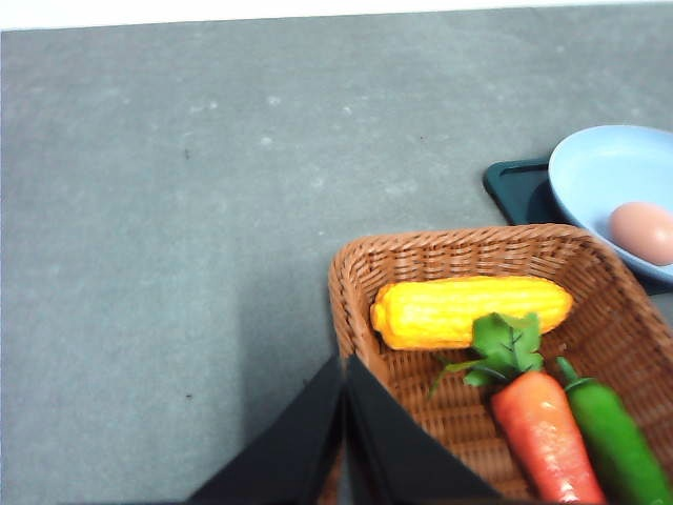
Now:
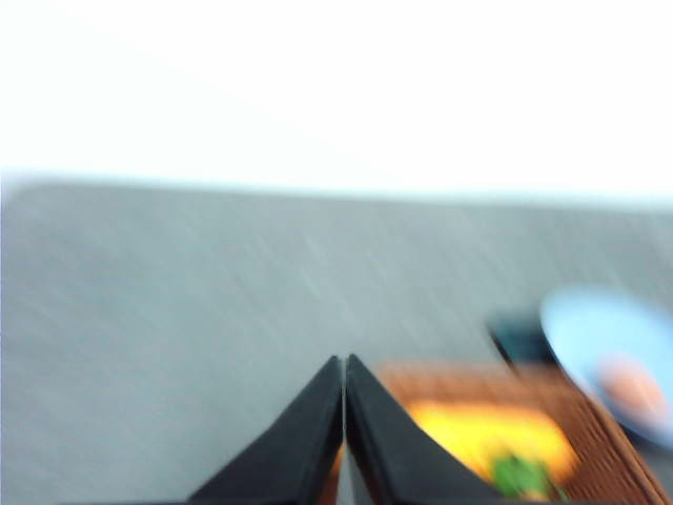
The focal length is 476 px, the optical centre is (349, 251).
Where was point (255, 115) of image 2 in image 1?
out of view
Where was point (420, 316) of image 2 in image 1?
[399, 167]
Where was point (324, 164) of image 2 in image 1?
out of view
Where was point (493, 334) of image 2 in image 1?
[486, 180]
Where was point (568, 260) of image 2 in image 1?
[575, 83]
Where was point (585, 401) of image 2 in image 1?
[595, 253]
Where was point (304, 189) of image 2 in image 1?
[253, 21]
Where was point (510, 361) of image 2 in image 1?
[505, 211]
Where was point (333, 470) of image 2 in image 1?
on the gripper
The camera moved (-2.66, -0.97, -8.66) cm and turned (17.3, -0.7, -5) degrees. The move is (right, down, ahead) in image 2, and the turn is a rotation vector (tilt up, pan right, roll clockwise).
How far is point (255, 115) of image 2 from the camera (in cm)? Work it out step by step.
In image 1: out of view, so can't triangulate
Depth ≈ 73.7 cm
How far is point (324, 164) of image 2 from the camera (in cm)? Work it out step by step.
In image 1: out of view, so can't triangulate
Depth ≈ 80.2 cm
